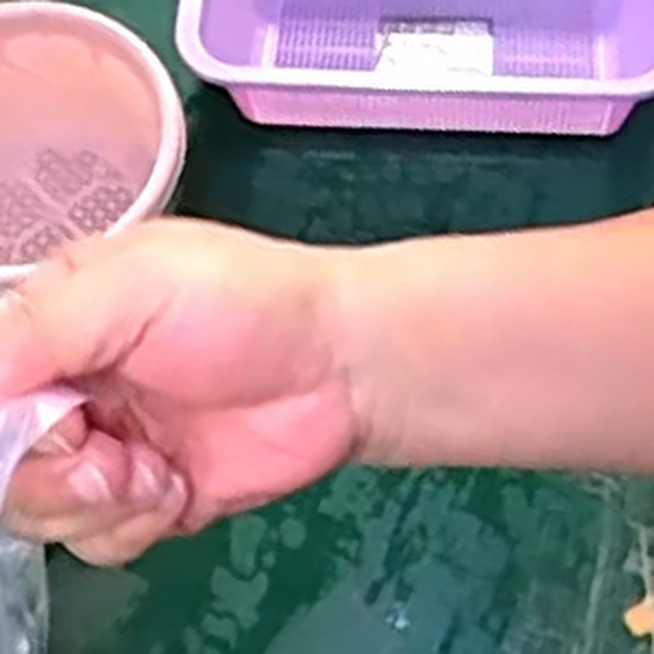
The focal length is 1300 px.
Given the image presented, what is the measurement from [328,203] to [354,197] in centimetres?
1.5

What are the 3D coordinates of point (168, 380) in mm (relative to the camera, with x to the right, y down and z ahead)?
(-37, 12, 311)

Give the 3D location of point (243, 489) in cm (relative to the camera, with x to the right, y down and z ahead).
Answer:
(-2.0, 4.0, 32.8)

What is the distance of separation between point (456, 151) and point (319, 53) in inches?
4.08

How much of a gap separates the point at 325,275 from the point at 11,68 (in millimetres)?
404

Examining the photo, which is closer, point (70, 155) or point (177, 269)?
point (177, 269)

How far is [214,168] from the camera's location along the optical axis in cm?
71.3

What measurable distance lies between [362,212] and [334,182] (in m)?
0.02

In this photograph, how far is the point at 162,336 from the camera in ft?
1.00

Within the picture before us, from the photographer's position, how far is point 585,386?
33.6 cm

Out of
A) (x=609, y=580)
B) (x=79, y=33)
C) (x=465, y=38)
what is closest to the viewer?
(x=609, y=580)

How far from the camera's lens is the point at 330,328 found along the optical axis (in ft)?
1.05

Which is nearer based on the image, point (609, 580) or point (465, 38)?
point (609, 580)

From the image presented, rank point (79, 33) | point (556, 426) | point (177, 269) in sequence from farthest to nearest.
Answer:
point (79, 33) → point (556, 426) → point (177, 269)

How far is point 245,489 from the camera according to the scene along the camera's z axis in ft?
1.08

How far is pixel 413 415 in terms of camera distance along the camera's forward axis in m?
0.34

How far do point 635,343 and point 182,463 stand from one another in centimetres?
12.0

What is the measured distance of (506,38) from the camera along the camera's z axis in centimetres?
74.9

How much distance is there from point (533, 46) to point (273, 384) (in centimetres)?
48.5

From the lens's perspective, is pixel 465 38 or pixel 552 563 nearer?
pixel 552 563

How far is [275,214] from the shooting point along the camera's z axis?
0.72 metres

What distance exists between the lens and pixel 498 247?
0.35 m

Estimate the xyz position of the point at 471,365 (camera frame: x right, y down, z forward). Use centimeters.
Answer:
(3.7, 1.0, 33.1)
